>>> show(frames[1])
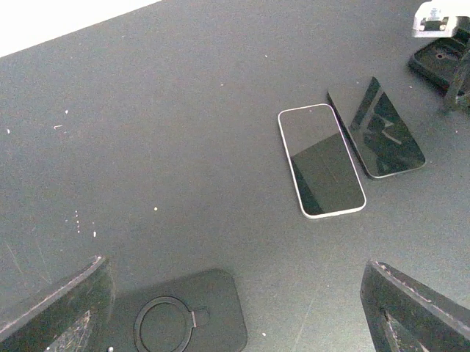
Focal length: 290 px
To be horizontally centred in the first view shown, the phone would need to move left.
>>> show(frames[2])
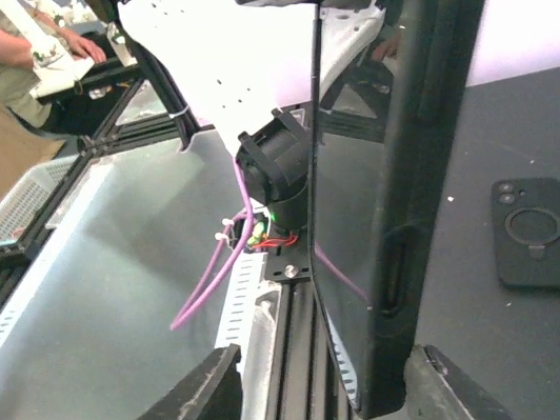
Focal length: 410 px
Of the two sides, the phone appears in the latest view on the right.
